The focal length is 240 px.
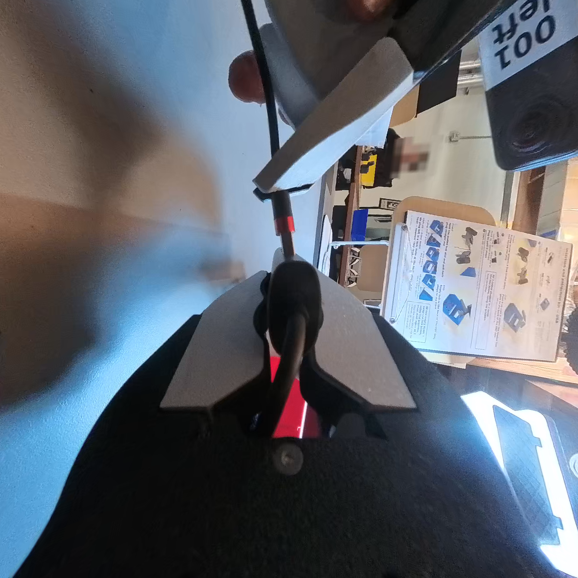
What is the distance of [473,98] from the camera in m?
4.047

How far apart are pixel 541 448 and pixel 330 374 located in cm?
56.8

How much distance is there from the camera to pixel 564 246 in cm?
57.1

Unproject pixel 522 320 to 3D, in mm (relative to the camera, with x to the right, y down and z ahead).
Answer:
(529, 71, 550)

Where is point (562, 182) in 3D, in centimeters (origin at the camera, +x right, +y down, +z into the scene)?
(276.2, -107.5, 244.9)

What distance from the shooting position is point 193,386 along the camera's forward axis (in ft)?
0.223

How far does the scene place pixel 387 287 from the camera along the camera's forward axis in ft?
1.642

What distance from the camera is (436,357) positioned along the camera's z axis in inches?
20.35

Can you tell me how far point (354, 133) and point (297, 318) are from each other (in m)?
0.064

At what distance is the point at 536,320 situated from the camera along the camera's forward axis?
56.0cm

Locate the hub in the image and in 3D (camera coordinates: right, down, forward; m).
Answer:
(294, 300), at (0.002, 0.003, 0.071)

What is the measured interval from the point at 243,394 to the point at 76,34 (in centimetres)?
11.5

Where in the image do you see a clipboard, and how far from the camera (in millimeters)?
[469, 281], 521 millimeters

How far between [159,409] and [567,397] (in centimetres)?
297.1

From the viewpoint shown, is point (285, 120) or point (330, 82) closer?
point (330, 82)

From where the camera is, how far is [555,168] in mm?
2596

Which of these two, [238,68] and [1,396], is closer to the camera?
[1,396]

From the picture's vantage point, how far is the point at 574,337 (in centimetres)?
118.6

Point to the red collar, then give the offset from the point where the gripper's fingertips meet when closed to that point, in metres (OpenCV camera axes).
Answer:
[283,223], offset (-0.002, -0.017, -0.050)

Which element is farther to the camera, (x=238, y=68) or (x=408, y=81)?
(x=238, y=68)
